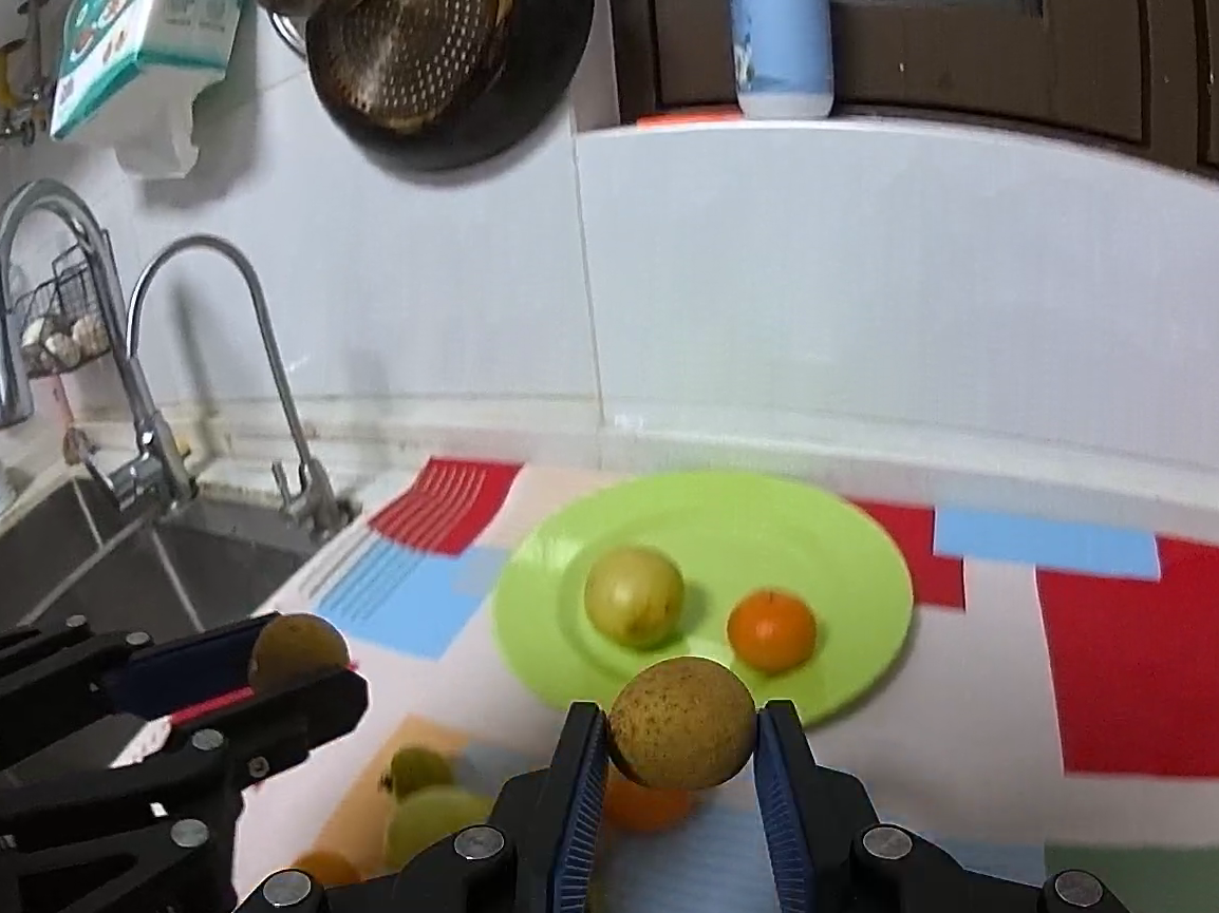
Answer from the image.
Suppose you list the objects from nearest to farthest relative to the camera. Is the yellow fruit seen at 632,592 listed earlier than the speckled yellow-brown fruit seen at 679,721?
no
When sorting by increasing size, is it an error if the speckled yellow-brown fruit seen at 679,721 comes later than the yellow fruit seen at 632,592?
yes
